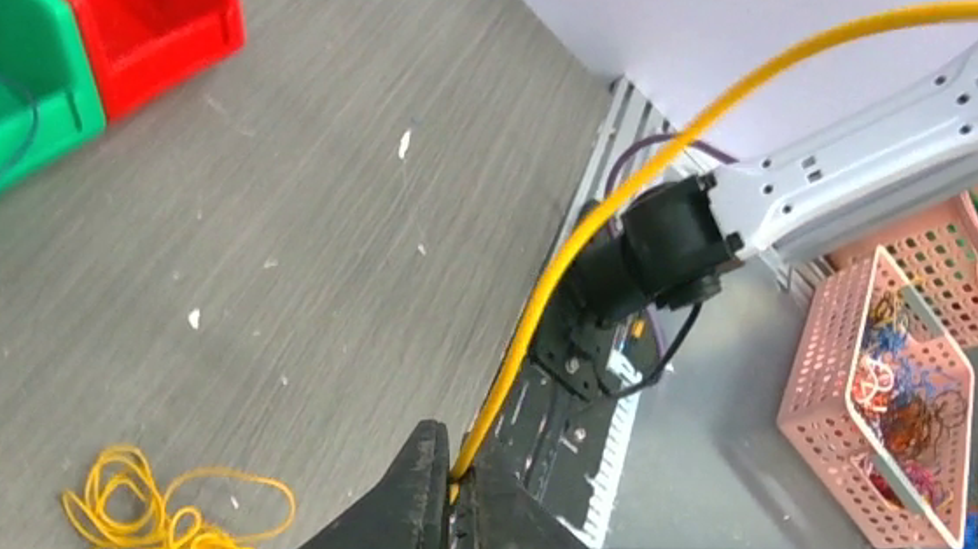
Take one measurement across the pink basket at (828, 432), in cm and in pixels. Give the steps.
Physical size ≈ 25.9 cm
Edges: (810, 310), (964, 511)
Size in the image = √((964 - 810)² + (511 - 310)²) = 253 px
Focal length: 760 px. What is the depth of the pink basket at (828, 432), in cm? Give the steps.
Depth = focal length · physical size / size in the image = 760 · 25.9 / 253 = 77.8 cm
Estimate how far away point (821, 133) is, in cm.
49.9
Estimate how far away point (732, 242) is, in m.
0.525
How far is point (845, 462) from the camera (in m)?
0.743
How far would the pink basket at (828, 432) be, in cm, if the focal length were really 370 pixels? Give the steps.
Depth = focal length · physical size / size in the image = 370 · 25.9 / 253 = 37.9 cm
